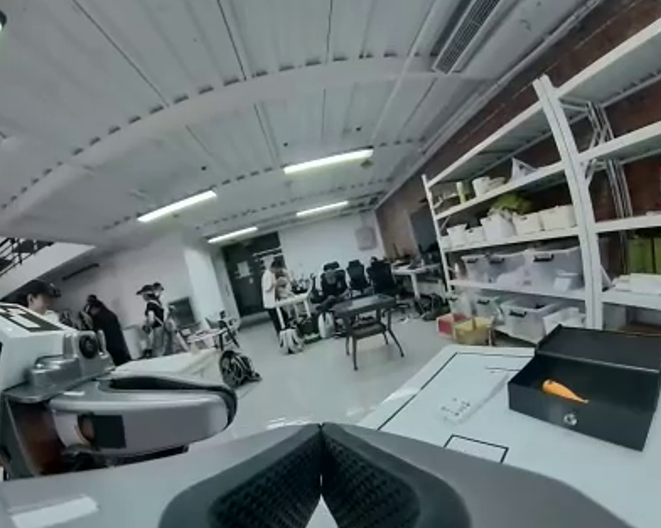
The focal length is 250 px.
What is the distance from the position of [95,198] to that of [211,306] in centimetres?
315.8

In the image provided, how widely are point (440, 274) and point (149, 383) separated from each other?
442.0 centimetres

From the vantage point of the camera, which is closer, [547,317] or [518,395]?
[518,395]

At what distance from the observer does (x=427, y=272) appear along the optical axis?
4511 millimetres

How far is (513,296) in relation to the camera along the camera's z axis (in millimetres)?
2164

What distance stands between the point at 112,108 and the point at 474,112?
3795 mm

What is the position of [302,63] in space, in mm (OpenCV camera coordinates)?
(-230, -1803, 2006)

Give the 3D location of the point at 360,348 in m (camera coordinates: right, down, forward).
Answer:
(0.396, 1.109, 3.226)

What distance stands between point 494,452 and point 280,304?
13.640ft

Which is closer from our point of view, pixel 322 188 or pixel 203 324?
pixel 203 324

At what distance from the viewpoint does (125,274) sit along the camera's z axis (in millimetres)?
4550

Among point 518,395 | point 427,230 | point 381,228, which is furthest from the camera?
point 381,228

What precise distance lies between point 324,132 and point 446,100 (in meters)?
1.69

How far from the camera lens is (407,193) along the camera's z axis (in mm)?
5197

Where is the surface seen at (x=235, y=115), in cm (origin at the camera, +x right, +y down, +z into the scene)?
(-98.3, -159.2, 244.9)

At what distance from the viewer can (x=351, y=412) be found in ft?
5.92

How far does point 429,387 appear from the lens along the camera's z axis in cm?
53.1

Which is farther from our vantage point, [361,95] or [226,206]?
[226,206]

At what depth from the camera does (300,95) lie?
245.4 centimetres

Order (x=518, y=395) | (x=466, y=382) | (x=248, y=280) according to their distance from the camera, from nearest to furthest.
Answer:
1. (x=518, y=395)
2. (x=466, y=382)
3. (x=248, y=280)

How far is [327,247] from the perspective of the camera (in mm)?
5713

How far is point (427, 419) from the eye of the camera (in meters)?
0.42

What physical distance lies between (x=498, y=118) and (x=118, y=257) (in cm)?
690.9
